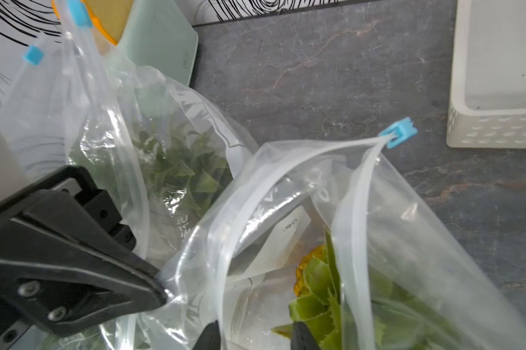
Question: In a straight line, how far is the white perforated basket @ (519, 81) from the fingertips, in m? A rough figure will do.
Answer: Roughly 0.41 m.

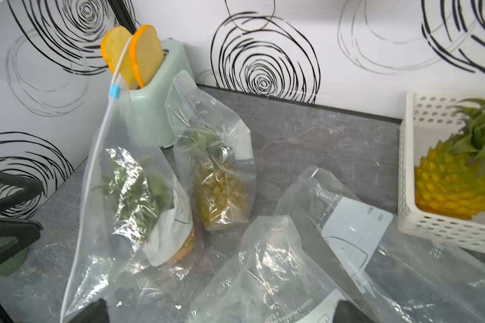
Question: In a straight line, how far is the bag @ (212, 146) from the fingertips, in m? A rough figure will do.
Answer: Roughly 0.35 m.

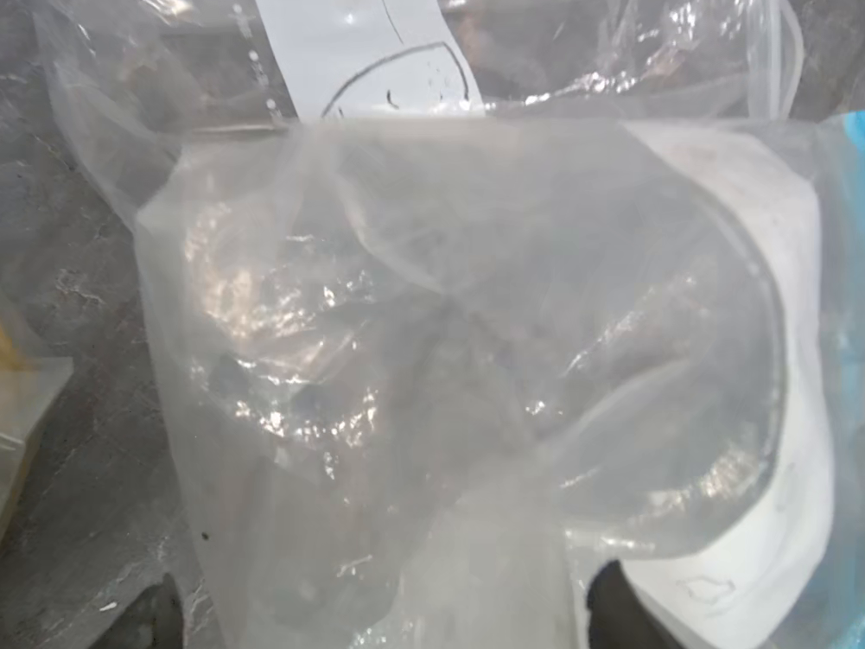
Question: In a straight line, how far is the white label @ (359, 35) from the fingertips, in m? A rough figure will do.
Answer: Roughly 0.20 m.

